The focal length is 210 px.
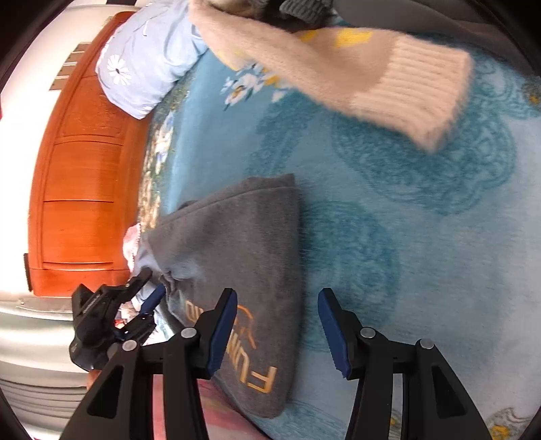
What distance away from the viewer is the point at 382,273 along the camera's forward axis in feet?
0.327

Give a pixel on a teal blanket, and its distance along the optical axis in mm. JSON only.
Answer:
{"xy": [389, 237], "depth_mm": 98}

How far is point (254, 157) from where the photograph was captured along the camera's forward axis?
7.14 inches

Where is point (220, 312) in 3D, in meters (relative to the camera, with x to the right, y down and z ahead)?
(-0.024, 0.035, 0.089)

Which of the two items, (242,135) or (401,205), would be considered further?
(242,135)

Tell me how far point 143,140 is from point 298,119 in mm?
893

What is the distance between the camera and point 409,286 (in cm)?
8.8

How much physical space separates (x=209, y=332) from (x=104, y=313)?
0.206 meters

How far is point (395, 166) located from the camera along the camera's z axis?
9.4 cm

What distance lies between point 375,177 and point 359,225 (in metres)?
0.029

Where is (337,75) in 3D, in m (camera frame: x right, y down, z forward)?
(0.036, -0.091, 0.087)

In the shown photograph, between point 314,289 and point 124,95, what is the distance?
0.946 metres

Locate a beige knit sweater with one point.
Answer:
(389, 74)

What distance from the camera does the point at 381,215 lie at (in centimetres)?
10.1

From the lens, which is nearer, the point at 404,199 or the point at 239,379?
the point at 404,199

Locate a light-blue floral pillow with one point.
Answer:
[149, 64]

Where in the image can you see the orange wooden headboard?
(81,169)

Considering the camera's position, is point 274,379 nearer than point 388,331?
No

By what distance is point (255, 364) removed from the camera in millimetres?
136

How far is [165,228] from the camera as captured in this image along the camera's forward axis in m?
0.207

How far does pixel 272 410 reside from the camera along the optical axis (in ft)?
0.424
